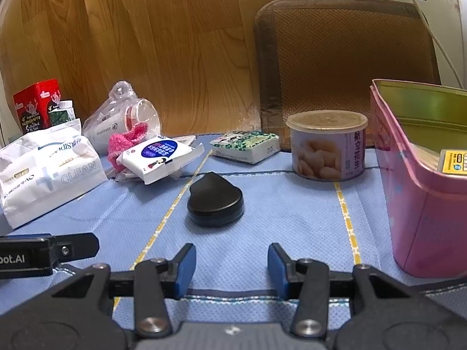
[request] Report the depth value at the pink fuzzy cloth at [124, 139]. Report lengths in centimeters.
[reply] about 34.9 cm
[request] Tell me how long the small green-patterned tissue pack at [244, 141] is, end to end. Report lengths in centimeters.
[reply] about 9.2 cm
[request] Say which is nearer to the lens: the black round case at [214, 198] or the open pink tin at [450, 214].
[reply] the open pink tin
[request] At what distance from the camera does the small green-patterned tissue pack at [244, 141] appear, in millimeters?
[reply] about 328 mm
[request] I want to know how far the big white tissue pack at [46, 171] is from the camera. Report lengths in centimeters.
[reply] about 28.9 cm
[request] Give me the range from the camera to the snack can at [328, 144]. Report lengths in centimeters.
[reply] about 24.0 cm
